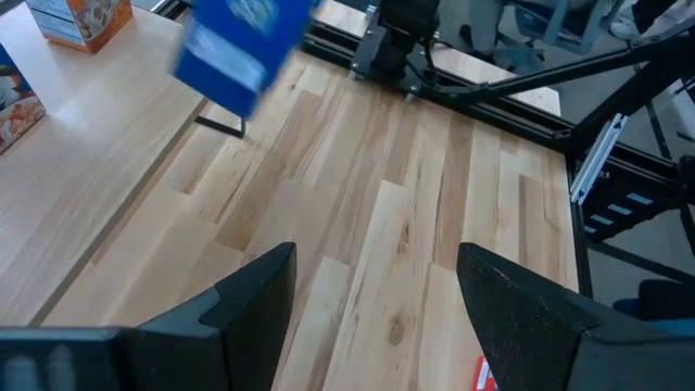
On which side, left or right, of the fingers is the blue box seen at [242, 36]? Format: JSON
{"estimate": "left"}
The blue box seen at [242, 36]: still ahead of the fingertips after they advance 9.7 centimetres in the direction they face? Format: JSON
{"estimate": false}
